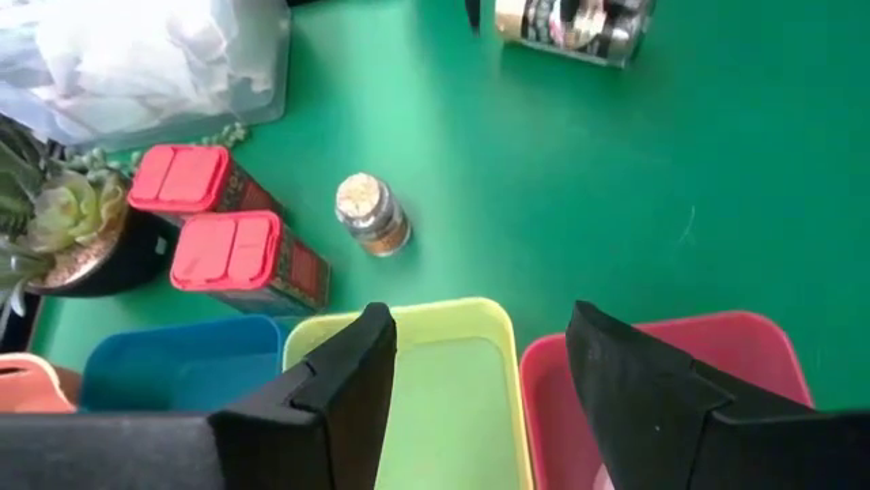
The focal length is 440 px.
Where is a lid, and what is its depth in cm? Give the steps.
Pixel: (227, 240)
Edge pixels: (226, 214), (226, 289)
Apparent span = 289 − 214 = 75 px
Physical span ≈ 4.1 cm
Depth = focal length × physical span / apparent span = 440 × 4.1 / 75 = 24.1 cm
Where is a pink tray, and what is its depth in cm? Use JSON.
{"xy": [732, 339], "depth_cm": 20.5}
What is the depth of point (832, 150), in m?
0.292
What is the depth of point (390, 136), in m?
0.344
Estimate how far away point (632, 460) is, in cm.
7.6
